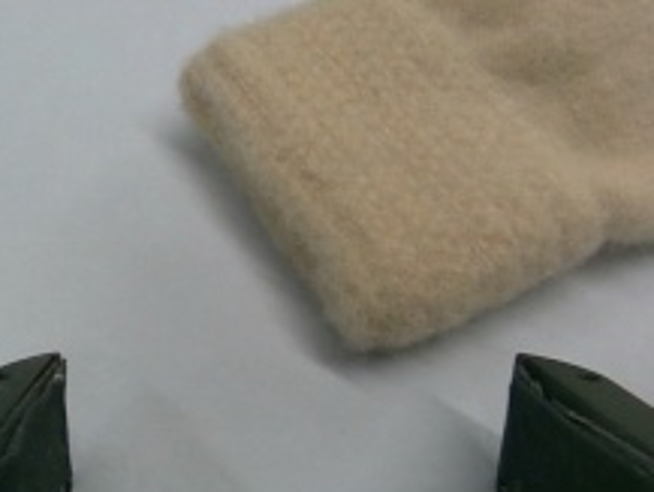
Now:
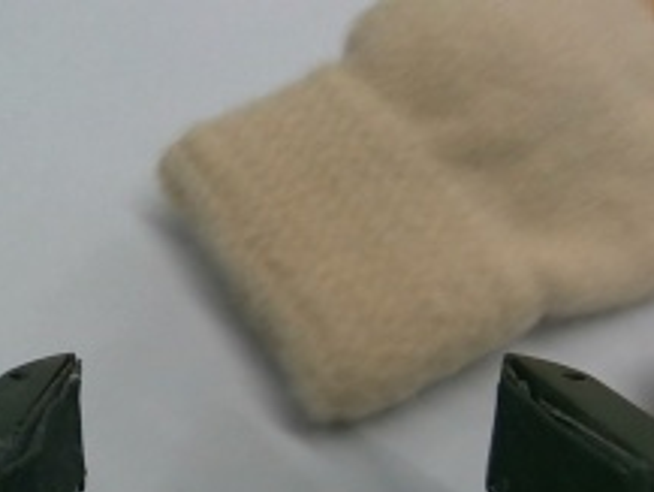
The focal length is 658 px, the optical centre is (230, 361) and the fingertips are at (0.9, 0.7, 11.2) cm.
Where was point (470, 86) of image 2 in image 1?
out of view
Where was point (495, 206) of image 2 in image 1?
[553, 123]
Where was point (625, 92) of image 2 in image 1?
out of view
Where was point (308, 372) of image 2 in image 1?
[348, 290]
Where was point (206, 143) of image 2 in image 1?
[234, 50]
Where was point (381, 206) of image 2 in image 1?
[427, 118]
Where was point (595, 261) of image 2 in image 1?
out of view
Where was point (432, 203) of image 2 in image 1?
[484, 117]
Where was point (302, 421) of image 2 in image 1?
[338, 348]
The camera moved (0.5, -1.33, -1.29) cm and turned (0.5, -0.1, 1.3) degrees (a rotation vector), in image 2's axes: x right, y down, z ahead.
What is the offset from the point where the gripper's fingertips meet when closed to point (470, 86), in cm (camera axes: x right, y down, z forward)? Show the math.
Match in image 1: out of view, so can't triangulate
Depth ≈ 14.4 cm
Right of the camera = (x - centre x) * depth / focal length = (470 - 230) * 14.4 / 658 = 5.3 cm
Down from the camera = (y - centre y) * depth / focal length = (86 - 361) * 14.4 / 658 = -6.0 cm
Offset = (right, down, depth) - fingertips = (5.3, -6.0, 14.4) - (0.9, 0.7, 11.2) = (4.4, -6.7, 3.2) cm
Between the fingers? no
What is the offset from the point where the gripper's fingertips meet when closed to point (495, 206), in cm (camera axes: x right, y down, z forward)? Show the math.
Match in image 1: (553, 123)
Lens distortion: small
With the camera's turn undone = (553, 123) rotated by (-0.5, 0.1, -1.3) degrees = (548, 122)
Parallax in y = 122 - 206 = -84 px
Pixels from centre = 122 - 361 = -239 px
Depth = (focal length * move down - pixels from centre * move ahead) / parallax = (658 * (-1.33) - (-239) * (-1.29)) / (-84) = (-875.14 - 308.31) / (-84) = -1183.45 / (-84) = 14.1 cm
Right of the camera = (x - centre x) * depth / focal length = (495 - 230) * 14.1 / 658 = 5.7 cm
Down from the camera = (y - centre y) * depth / focal length = (206 - 361) * 14.1 / 658 = -3.3 cm
Offset = (right, down, depth) - fingertips = (5.7, -3.3, 14.1) - (0.9, 0.7, 11.2) = (4.8, -4.0, 2.9) cm
Between the fingers? no
